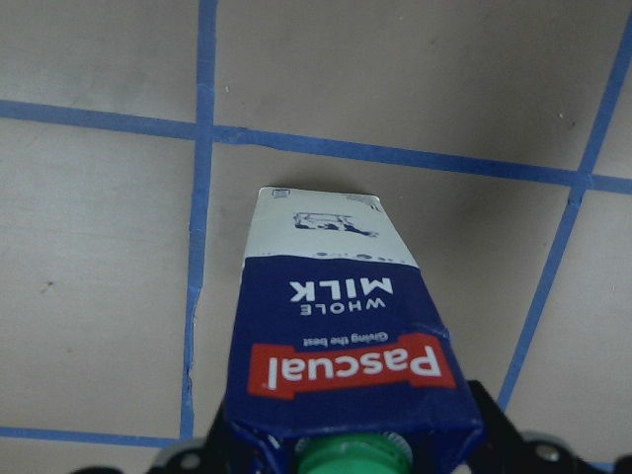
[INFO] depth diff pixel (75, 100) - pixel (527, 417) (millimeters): -102
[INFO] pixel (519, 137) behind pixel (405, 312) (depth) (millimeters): 129
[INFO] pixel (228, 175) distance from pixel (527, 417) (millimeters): 294
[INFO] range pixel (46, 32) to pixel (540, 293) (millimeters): 342
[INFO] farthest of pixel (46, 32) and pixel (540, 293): pixel (540, 293)
